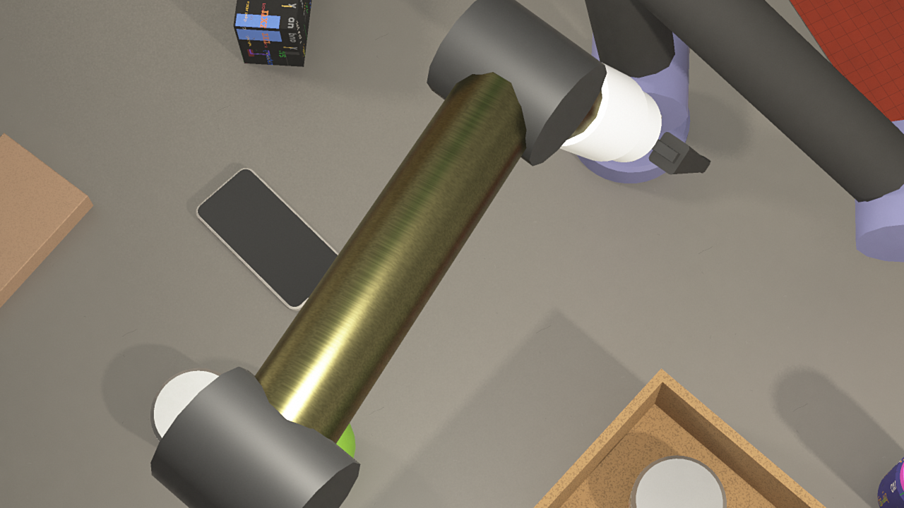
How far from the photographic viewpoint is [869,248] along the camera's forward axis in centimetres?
142.2

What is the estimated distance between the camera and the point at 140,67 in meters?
1.666

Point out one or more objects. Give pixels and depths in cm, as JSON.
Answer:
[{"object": "phone", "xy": [268, 237], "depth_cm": 158.8}]

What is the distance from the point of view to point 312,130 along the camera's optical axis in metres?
1.637

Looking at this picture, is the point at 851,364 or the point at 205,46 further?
the point at 205,46

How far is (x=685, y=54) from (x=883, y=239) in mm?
243

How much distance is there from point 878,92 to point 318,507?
5.615 ft

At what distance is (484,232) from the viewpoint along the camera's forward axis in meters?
1.595

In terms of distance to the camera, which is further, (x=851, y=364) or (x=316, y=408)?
(x=851, y=364)

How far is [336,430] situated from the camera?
0.914 m

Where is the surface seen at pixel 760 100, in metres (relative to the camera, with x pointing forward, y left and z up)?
(1.337, -0.251, 0.125)

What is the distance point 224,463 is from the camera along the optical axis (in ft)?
2.863

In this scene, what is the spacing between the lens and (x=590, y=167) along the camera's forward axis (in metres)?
1.607

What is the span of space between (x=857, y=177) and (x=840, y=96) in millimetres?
76

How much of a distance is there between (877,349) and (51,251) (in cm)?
79.5

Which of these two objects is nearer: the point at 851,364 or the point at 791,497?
the point at 791,497

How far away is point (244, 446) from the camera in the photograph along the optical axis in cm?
87.4

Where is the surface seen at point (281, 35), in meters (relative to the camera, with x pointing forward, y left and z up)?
(1.603, 0.166, 0.213)
